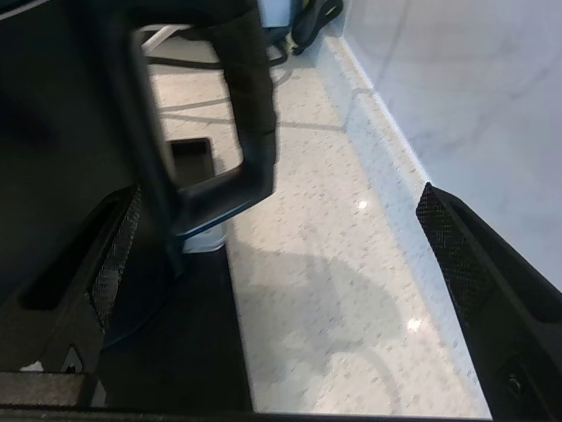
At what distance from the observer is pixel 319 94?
39.8 centimetres

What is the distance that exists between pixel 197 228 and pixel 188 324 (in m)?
0.059

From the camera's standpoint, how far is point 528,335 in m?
0.074

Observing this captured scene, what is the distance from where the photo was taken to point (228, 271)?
24.5cm

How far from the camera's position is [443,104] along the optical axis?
0.243 m

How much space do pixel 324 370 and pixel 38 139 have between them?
192mm

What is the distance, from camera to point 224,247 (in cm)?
25.5

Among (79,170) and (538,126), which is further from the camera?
(538,126)

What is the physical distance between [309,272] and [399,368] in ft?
0.268

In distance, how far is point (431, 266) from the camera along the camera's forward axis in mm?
258

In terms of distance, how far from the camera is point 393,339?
24.2 centimetres

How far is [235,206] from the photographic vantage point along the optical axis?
209 millimetres

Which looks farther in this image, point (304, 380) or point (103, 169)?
point (304, 380)

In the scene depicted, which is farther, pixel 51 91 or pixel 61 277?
pixel 51 91

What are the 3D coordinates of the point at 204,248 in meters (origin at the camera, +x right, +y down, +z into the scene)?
(-0.051, 0.025, 0.247)

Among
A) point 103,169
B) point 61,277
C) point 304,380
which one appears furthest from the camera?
point 304,380

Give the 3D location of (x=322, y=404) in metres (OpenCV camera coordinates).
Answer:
(0.023, 0.110, 0.216)

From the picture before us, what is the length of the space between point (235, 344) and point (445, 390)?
125 mm

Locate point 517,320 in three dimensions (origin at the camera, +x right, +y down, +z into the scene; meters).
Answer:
(0.046, 0.022, 0.078)

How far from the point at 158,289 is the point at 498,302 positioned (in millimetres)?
180

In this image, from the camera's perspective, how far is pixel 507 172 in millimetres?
199

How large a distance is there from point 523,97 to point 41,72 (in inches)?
7.99

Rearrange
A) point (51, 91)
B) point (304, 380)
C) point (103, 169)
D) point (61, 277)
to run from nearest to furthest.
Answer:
point (61, 277) < point (51, 91) < point (103, 169) < point (304, 380)
